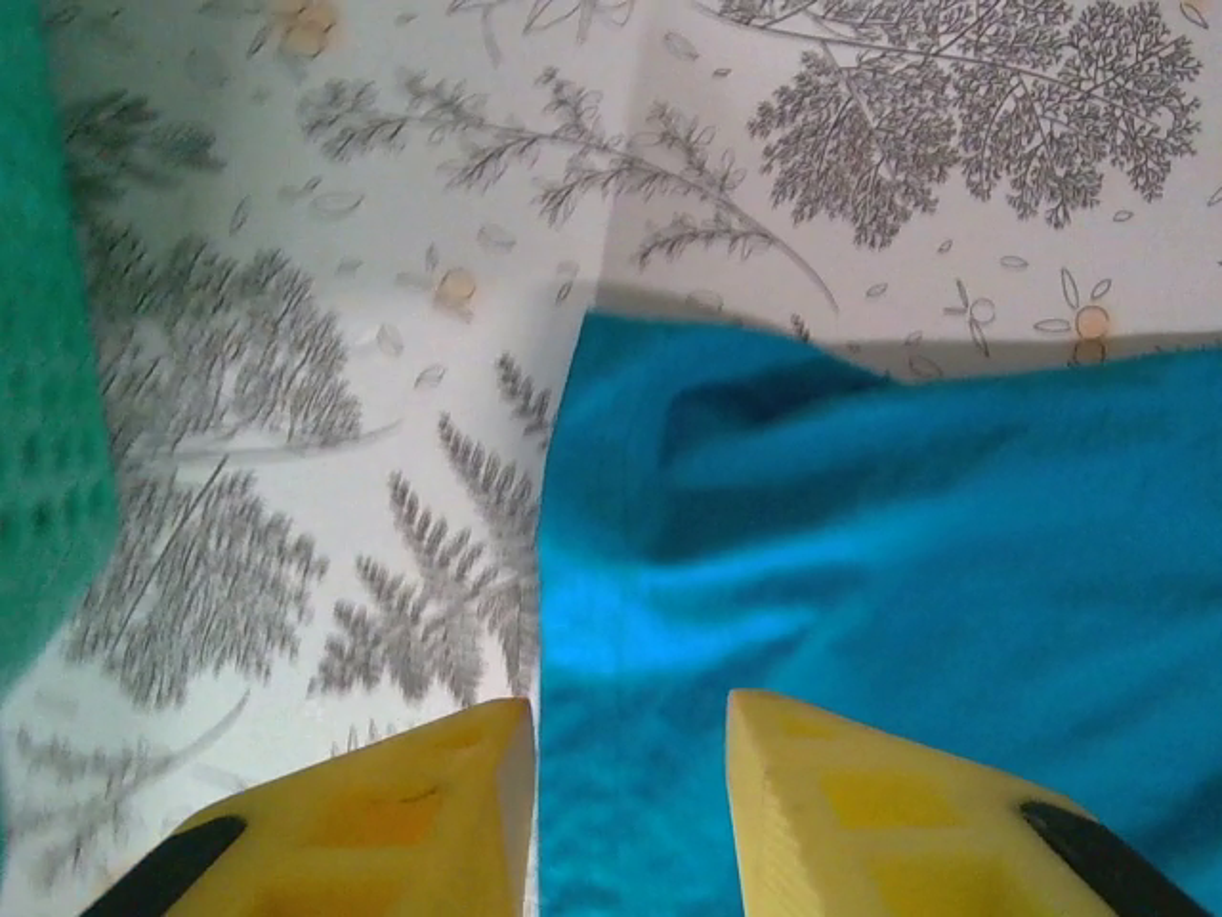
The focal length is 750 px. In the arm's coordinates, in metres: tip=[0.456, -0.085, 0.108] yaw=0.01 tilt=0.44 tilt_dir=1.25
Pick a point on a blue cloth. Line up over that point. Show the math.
Blue cloth: at (974, 568)
Where the gripper would land: (577, 599)
Error right in the image ≈ 0.101 m
Error up in the image ≈ 0.002 m
Image right, in the arm's axes = (cos(yaw), sin(yaw)) = (cos(0.01), sin(0.01)) = (1.000, 0.010)
Image up, in the arm's axes = (-sin(yaw), cos(yaw)) = (-0.010, 1.000)
Move = error right × image right + error up × image up = 0.101 × (1.000, 0.010) + 0.002 × (-0.010, 1.000) = (0.101, 0.003) m
Goal = tip + move = (0.456, -0.085) + (0.101, 0.003) = (0.557, -0.082) m
Length of the move = √(0.101² + 0.003²) = 0.101 m
Lined up to begin with (within 0.02 m)? 0.101 ≥ 0.02, so no
